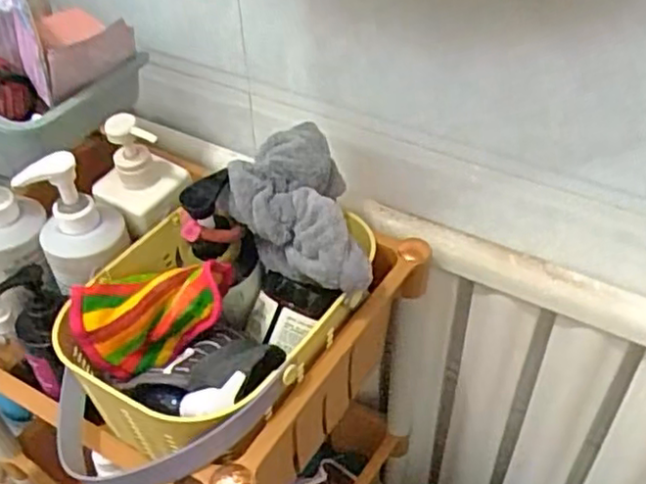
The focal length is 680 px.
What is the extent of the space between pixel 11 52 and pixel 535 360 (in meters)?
0.603

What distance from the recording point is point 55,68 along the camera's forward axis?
0.614m

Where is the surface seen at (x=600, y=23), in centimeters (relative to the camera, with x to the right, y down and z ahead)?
(19.4, -15.2, 48.9)

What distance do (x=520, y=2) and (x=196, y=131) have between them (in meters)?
0.451

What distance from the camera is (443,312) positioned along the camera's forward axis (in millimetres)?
699

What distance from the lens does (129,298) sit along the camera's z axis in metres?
0.545

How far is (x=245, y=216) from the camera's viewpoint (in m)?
0.564

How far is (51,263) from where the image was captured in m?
0.612

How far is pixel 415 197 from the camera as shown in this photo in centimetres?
71.4

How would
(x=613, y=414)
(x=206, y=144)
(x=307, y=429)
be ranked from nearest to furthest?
1. (x=307, y=429)
2. (x=613, y=414)
3. (x=206, y=144)

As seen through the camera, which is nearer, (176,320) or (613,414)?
(176,320)

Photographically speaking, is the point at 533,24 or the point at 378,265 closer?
the point at 533,24

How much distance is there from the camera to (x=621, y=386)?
66.4cm

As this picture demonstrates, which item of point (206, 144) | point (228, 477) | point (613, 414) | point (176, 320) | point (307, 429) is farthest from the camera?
point (206, 144)

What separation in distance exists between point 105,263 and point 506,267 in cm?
36.7

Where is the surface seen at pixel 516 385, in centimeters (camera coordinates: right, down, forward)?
(21.8, 16.2, 75.5)

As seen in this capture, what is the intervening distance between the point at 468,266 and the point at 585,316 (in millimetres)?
115

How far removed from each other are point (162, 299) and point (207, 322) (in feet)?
0.132

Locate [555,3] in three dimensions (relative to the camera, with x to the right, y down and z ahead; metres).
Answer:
(0.157, -0.160, 0.474)

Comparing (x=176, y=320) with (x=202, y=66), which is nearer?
(x=176, y=320)

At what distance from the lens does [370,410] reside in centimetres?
83.0

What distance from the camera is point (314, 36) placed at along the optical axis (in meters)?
0.667

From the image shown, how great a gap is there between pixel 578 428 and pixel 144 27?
670 mm
